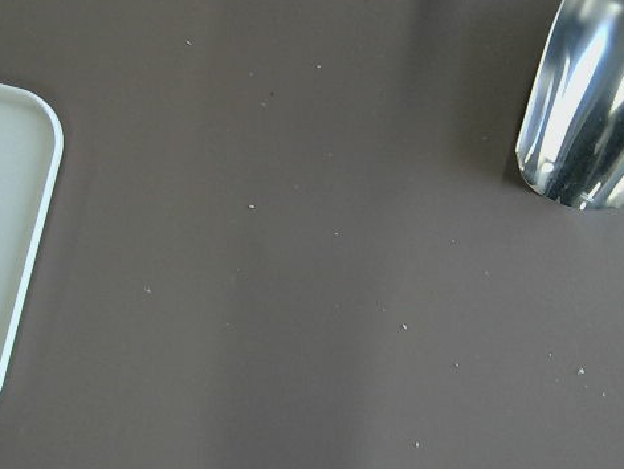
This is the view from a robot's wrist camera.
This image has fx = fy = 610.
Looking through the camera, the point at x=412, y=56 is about 36.6 cm away.
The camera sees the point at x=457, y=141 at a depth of 36.3 cm.
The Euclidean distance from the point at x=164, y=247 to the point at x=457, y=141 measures 19.3 cm.
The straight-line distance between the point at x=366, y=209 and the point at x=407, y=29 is 11.2 cm.
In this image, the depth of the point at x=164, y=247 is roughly 38.9 cm.
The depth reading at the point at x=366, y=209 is 37.1 cm.
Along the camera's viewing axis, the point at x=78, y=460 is 39.9 cm out.
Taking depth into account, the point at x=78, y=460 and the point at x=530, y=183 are 32.7 cm apart.
